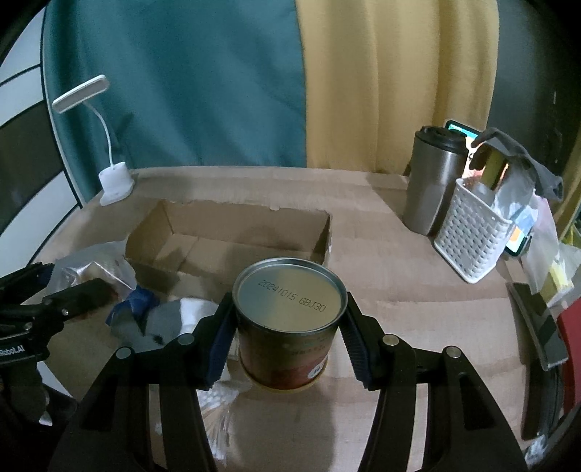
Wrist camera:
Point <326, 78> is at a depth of thirty-five centimetres.
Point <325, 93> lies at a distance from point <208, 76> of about twenty-five centimetres.
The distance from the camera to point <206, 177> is fifty-one centimetres.
